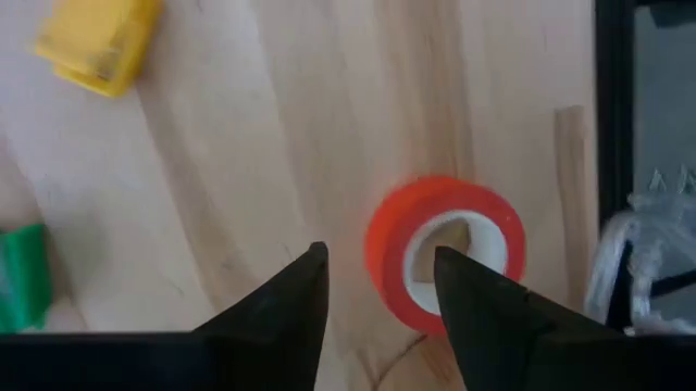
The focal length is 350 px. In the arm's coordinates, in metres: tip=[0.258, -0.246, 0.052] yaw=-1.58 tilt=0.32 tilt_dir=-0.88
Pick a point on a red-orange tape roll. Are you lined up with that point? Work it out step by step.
Red-orange tape roll: pixel (395, 241)
Where the gripper would land: (363, 241)
Gap right in the image ~ 0.008 m
Gap up in the image ~ 0.002 m
Image right, in the arm's axes = (cos(yaw), sin(yaw)) = (cos(-1.58), sin(-1.58)) = (-0.009, -1.000)
Image up, in the arm's axes = (-sin(yaw), cos(yaw)) = (1.000, -0.009)
Move = gap right * image right + gap up * image up = 0.008 * (-0.009, -1.000) + 0.002 * (1.000, -0.009) = (0.002, -0.008) m
Target = tip + move = (0.258, -0.246) + (0.002, -0.008) = (0.260, -0.254) m
Distance to move = sqrt(0.002**2 + (-0.008)**2) = 0.008 m
Lined up (within 0.02 m)? 0.008 < 0.02, so yes
